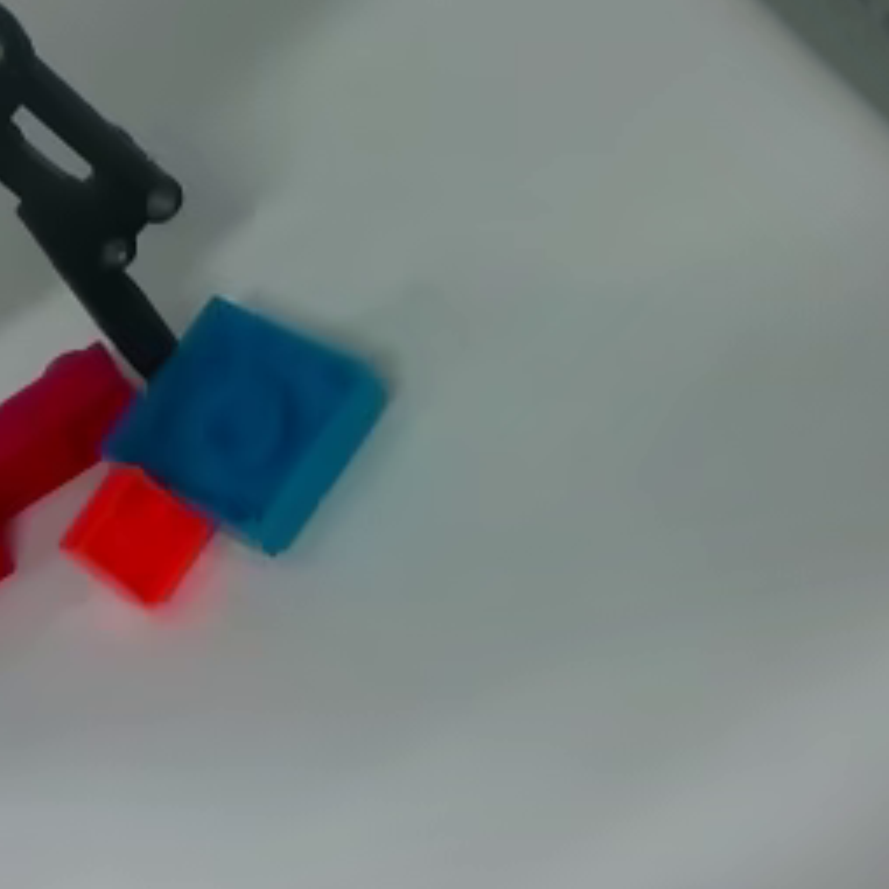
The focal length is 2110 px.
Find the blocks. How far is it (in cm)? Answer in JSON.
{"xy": [145, 495], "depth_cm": 32.0}
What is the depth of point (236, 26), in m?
0.38
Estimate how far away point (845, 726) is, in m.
0.28
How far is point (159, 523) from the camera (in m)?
0.32
